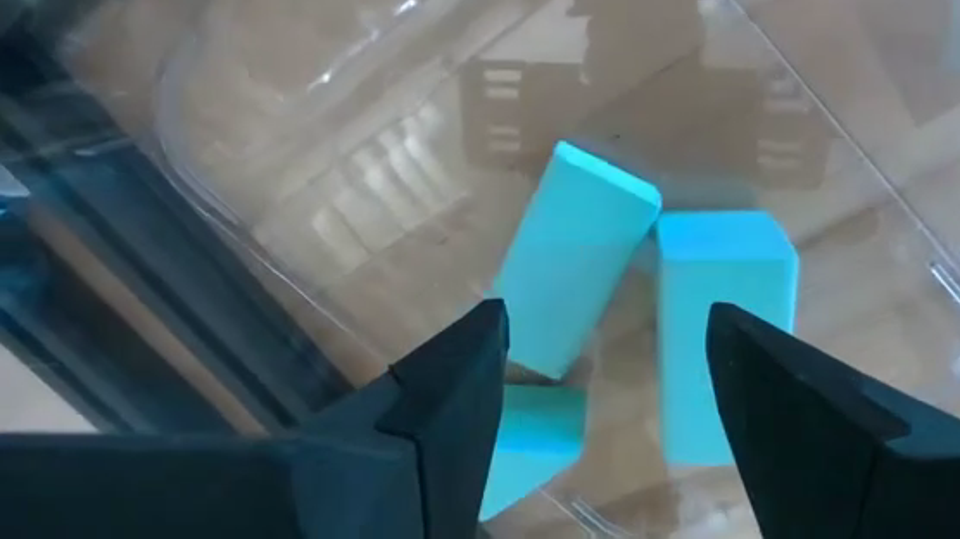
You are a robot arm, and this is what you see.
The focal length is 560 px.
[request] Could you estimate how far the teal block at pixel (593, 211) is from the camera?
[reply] About 5.6 inches from the camera.
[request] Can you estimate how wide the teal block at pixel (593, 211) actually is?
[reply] Around 1.2 inches across.
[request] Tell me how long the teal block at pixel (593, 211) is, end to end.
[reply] It's about 2.5 inches long.
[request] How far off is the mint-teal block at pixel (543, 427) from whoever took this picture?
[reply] About 6.4 inches.
